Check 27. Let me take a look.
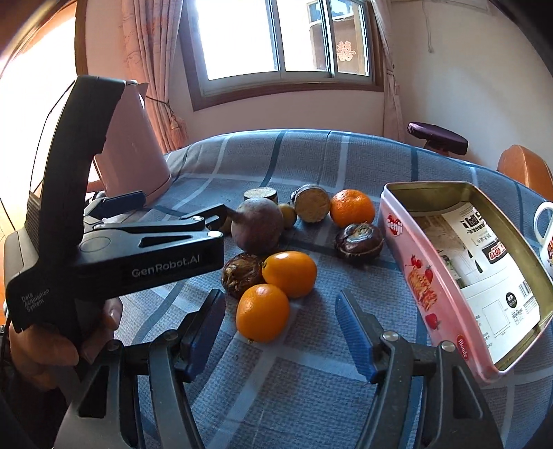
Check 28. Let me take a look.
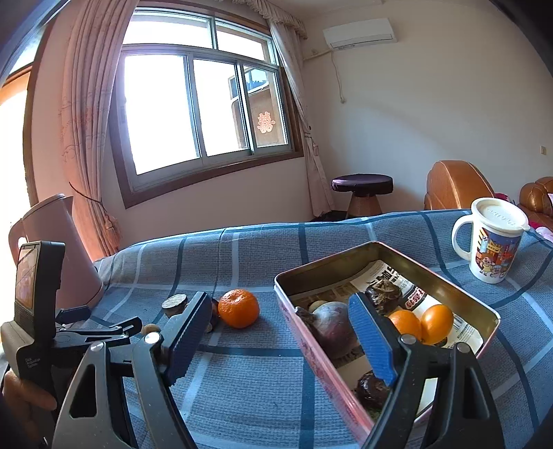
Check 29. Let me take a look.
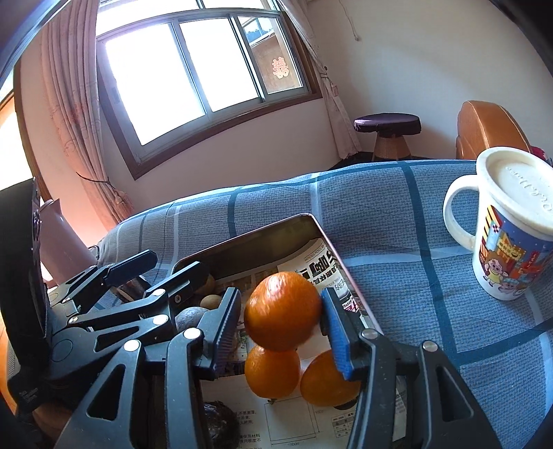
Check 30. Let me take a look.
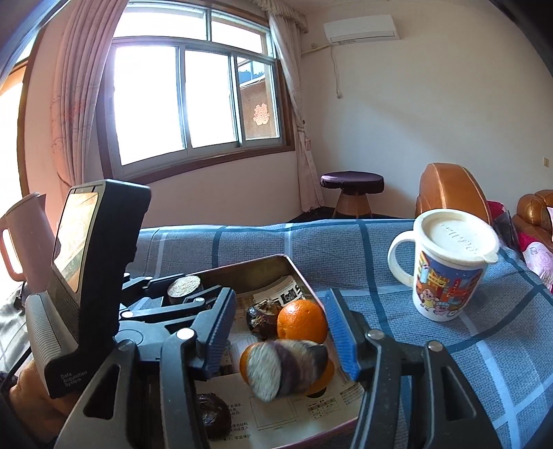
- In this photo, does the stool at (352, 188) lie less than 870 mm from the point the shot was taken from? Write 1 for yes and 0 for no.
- 0
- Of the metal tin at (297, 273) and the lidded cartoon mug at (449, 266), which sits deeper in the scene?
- My answer is the metal tin.
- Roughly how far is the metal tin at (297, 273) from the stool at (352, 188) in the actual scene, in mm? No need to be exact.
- That's roughly 1733 mm.
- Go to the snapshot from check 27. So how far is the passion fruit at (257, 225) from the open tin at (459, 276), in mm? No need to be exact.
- It's about 198 mm.
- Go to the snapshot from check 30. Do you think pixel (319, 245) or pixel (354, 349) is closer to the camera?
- Pretty sure it's pixel (354, 349).
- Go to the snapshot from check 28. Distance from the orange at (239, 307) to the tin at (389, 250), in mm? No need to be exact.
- ~194 mm
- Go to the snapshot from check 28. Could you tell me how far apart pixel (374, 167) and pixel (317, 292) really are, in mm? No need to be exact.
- It comes to 2282 mm.
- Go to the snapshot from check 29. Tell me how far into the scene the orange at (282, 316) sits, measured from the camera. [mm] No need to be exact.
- 86 mm.
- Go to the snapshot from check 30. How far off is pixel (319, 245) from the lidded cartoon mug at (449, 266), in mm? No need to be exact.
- Approximately 165 mm.
